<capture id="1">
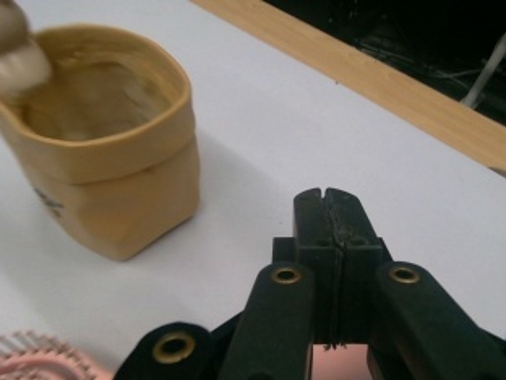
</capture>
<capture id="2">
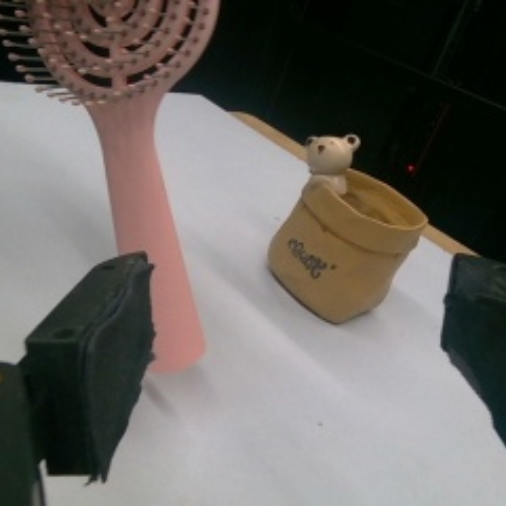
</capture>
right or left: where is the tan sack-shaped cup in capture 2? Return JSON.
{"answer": "right"}
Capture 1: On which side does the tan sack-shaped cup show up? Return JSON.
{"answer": "left"}
